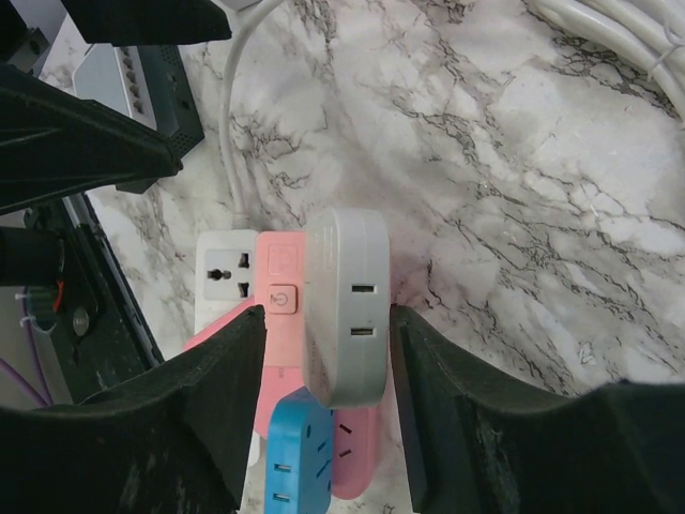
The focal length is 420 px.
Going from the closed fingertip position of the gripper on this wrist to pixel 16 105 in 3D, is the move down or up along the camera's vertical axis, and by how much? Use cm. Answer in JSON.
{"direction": "up", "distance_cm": 6.5}

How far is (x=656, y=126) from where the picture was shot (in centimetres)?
19.1

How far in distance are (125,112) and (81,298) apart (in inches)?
8.32

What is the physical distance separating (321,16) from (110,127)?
21.3 cm

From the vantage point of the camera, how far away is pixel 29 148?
0.444ft

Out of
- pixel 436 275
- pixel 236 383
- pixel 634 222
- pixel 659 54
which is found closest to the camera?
pixel 236 383

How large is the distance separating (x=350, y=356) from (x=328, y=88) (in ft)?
0.73

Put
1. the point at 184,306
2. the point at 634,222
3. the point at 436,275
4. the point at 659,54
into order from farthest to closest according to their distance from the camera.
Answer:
the point at 184,306 → the point at 436,275 → the point at 634,222 → the point at 659,54

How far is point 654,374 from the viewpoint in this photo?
0.619ft

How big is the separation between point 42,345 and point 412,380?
1.798 ft

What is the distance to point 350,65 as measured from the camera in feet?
0.92

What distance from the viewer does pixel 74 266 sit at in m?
0.45

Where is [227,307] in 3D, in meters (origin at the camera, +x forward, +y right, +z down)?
(0.281, -0.079, 0.032)

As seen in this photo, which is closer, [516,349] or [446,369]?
[446,369]

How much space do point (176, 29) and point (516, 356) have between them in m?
0.24

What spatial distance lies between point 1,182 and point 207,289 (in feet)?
0.49

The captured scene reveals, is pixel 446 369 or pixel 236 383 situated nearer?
pixel 446 369

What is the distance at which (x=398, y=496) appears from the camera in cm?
25.2

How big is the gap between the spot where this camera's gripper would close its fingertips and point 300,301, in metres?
0.03

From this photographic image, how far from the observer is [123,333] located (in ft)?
1.34

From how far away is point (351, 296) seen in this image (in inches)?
4.81

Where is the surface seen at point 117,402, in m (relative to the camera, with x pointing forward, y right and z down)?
(0.070, -0.039, 0.024)

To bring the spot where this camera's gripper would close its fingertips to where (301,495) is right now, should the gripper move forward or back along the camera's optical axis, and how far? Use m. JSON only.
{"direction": "forward", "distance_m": 0.033}

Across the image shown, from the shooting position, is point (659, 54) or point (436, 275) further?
point (436, 275)

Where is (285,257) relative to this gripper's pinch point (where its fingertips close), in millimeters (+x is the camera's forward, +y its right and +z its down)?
(31, -20, -21)

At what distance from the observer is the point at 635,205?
0.637 ft

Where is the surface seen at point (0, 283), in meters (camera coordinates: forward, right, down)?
(0.414, -0.345, 0.023)
